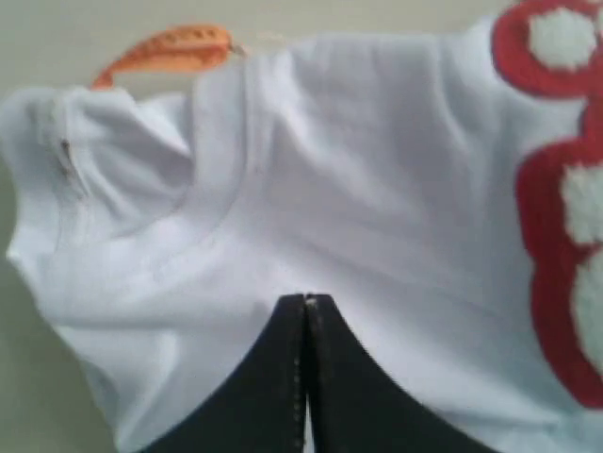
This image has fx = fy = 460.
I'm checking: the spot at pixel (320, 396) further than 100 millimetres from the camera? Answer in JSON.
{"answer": false}

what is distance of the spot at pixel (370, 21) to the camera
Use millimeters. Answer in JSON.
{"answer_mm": 206}

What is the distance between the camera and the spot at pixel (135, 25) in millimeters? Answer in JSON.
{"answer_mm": 211}

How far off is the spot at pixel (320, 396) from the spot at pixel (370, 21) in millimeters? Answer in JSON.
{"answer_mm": 175}

